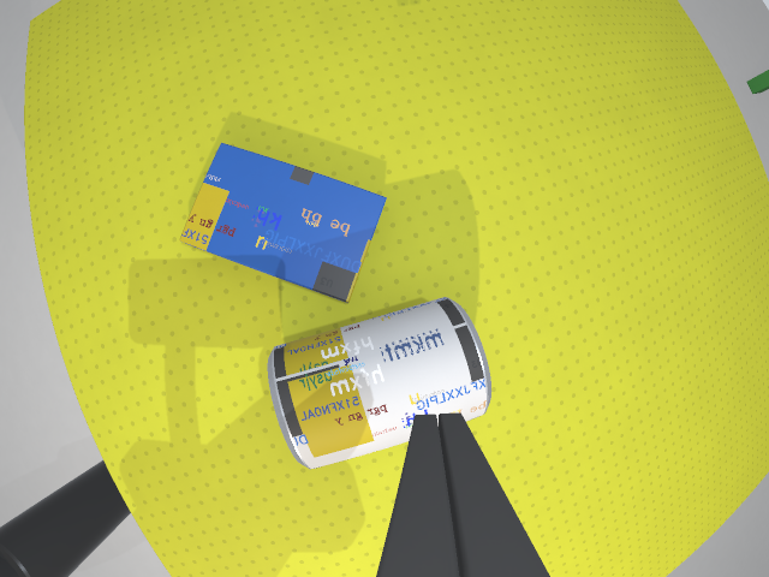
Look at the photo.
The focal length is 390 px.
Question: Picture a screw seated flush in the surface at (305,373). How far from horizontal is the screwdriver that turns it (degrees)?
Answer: 54 deg.

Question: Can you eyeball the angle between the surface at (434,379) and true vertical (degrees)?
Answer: 88 deg.

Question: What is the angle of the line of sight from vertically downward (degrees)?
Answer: 7 deg.

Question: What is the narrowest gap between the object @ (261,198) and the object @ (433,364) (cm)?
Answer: 1.5 cm.

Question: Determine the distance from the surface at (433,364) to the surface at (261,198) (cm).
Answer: 14.5 cm.

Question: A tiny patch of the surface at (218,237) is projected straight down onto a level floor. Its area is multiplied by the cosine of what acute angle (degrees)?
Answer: 0 deg.

